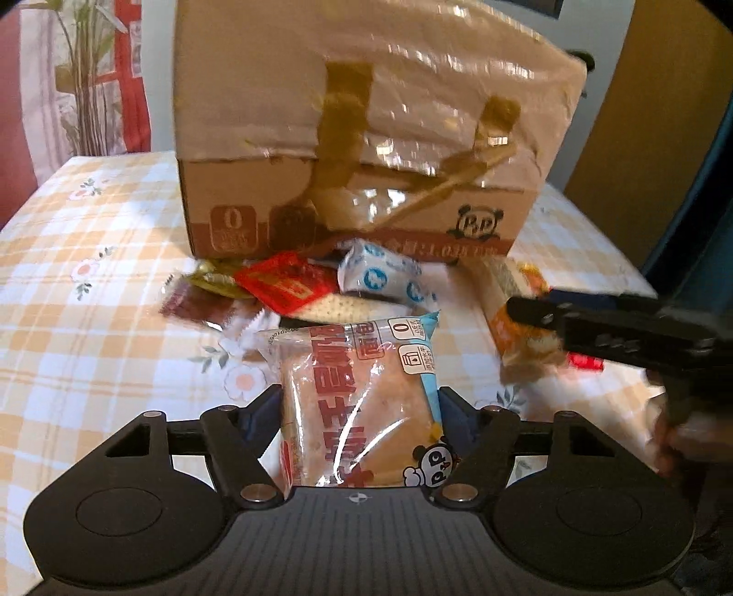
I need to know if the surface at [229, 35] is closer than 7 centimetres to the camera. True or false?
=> false
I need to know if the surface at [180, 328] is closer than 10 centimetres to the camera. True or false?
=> false
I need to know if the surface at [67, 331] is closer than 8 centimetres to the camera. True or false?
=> false
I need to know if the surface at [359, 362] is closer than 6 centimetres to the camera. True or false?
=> false
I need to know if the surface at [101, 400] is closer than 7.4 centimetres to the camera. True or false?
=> false
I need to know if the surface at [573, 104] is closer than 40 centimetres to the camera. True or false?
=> true
